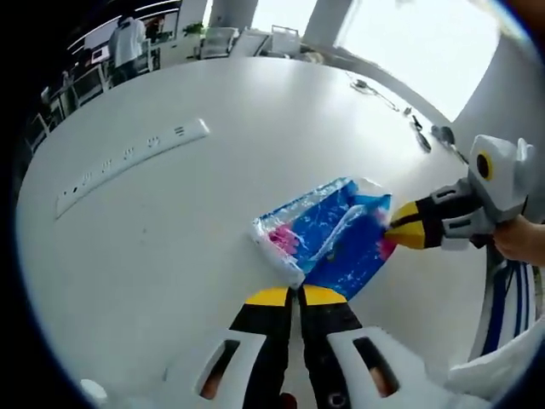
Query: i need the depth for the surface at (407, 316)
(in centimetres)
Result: 14.4 centimetres or so.
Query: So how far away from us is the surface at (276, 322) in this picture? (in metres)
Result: Somewhere near 0.072 metres.
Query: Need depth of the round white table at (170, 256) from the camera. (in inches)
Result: 5.0 inches or so.
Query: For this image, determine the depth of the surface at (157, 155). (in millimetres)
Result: I'd estimate 180 millimetres.
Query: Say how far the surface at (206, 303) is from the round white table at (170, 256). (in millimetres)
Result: Close to 51 millimetres.
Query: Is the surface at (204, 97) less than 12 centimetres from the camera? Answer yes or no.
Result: No
